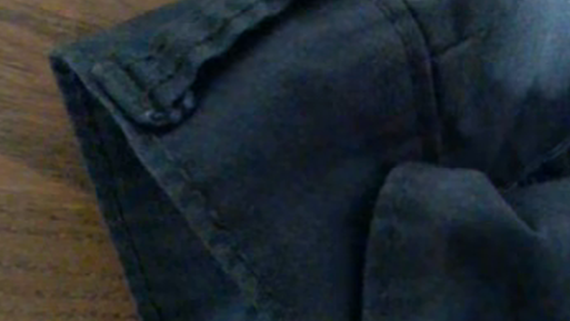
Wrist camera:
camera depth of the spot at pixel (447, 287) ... 0.092 metres.
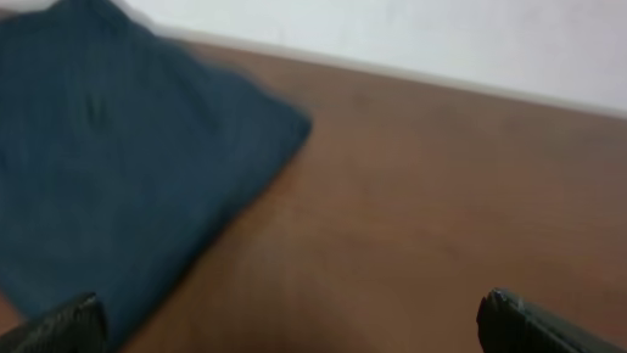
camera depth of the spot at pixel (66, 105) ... 0.247 metres.
